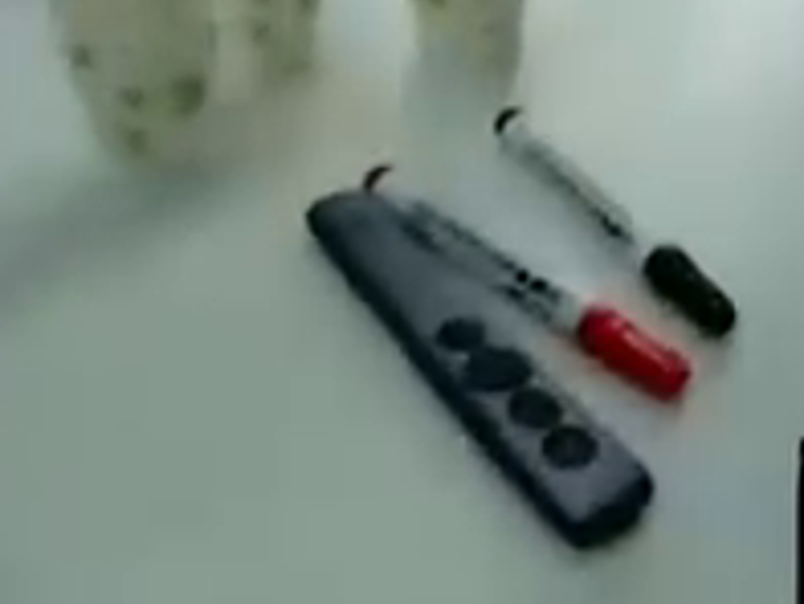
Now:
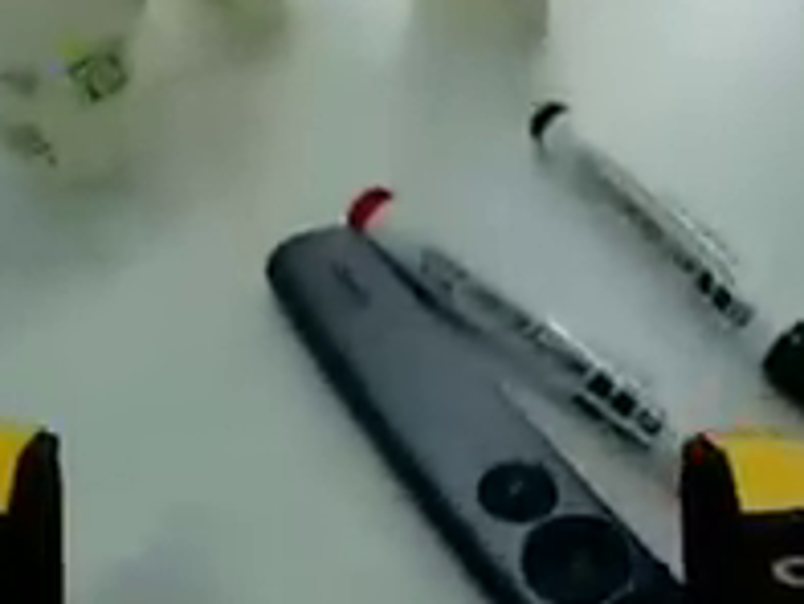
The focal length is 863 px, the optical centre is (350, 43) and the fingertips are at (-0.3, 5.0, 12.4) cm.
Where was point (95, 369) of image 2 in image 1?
[185, 290]
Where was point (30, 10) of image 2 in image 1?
[139, 50]
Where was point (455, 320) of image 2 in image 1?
[433, 247]
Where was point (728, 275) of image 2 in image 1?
[622, 217]
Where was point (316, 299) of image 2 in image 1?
[342, 236]
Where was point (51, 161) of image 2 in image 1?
[149, 153]
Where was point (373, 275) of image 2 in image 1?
[380, 220]
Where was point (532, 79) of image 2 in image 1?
[508, 93]
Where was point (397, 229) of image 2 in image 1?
[395, 190]
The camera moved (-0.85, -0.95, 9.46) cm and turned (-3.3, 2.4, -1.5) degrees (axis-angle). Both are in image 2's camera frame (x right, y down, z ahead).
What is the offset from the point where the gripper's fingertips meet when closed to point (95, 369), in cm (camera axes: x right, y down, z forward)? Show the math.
Match in image 1: (185, 290)
Lens distortion: too large to triangulate
Estimated depth ≈ 16.9 cm
Right of the camera ≈ -5.4 cm
Down from the camera ≈ 7.0 cm
Offset = (right, down, depth) - fingertips = (-5.4, 7.0, 16.9) - (-0.3, 5.0, 12.4) = (-5.1, 2.0, 4.5) cm
Between the fingers? no
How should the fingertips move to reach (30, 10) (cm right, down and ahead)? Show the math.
Match in image 1: (139, 50)
Lens distortion: too large to triangulate
Estimated depth ≈ 19.4 cm
Right of the camera ≈ -7.6 cm
Down from the camera ≈ -0.8 cm
Offset = (right, down, depth) - fingertips = (-7.6, -0.8, 19.4) - (-0.3, 5.0, 12.4) = (-7.3, -5.8, 7.0) cm
Between the fingers? no
